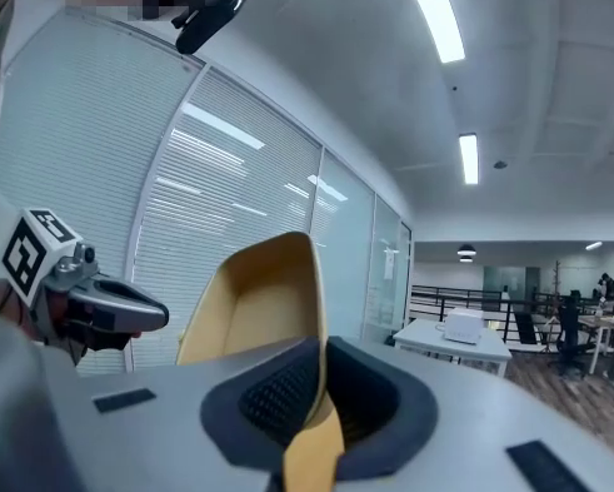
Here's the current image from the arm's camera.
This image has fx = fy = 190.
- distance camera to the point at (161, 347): 0.75 m
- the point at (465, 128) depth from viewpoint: 2.07 m
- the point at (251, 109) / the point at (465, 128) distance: 3.16 m
